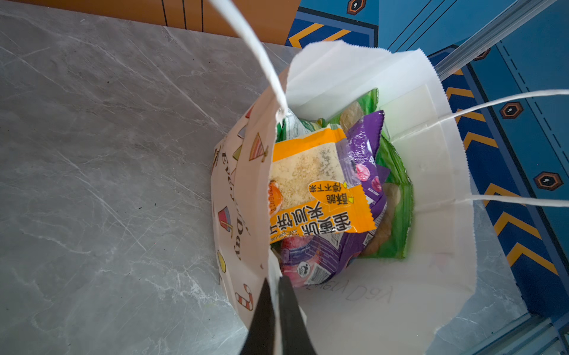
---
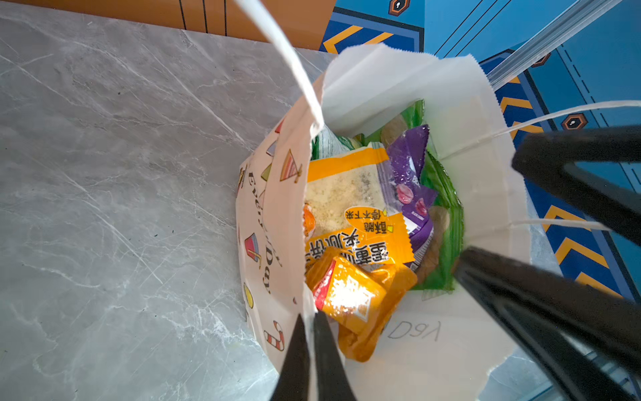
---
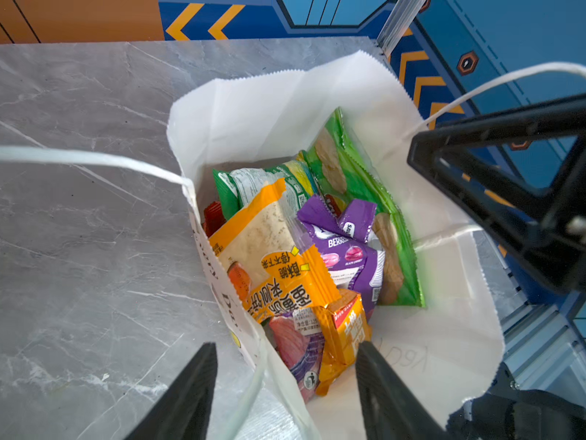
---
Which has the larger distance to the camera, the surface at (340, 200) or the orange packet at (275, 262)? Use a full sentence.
Of the pair the surface at (340, 200) and the orange packet at (275, 262), the one farther out is the surface at (340, 200).

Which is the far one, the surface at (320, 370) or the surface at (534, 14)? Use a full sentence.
Between the surface at (320, 370) and the surface at (534, 14), the one lying at greater depth is the surface at (534, 14).

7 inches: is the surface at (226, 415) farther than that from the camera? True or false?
True

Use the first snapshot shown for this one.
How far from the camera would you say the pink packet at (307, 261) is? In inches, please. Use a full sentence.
Looking through the camera, the pink packet at (307, 261) is about 6.2 inches away.

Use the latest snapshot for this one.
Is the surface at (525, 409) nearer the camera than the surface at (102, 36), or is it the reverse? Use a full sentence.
Looking at the surface at (525, 409) and the surface at (102, 36), what sits nearer the lens is the surface at (525, 409).

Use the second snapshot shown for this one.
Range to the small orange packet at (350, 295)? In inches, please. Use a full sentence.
From where the picture was taken, the small orange packet at (350, 295) is about 5.3 inches away.

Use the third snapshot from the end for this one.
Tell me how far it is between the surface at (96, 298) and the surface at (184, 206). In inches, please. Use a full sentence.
The segment joining the surface at (96, 298) and the surface at (184, 206) has a length of 5.8 inches.

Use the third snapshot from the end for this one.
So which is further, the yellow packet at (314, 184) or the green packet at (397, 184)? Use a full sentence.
For the yellow packet at (314, 184) versus the green packet at (397, 184), the deeper object is the green packet.

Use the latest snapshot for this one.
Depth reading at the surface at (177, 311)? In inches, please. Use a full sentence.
The surface at (177, 311) is at a depth of 13.1 inches.

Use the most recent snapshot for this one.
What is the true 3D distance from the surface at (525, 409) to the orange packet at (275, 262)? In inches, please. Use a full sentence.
From the surface at (525, 409) to the orange packet at (275, 262) it is 15.4 inches.

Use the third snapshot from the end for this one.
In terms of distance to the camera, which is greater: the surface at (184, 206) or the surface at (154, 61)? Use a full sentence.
Given the surface at (184, 206) and the surface at (154, 61), the farther one from the lens is the surface at (154, 61).

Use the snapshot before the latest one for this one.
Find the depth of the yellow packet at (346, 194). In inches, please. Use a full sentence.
The yellow packet at (346, 194) lies at roughly 6.0 inches from the camera.

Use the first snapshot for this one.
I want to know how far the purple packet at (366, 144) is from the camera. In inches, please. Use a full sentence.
Relative to the camera, the purple packet at (366, 144) sits at a depth of 6.3 inches.

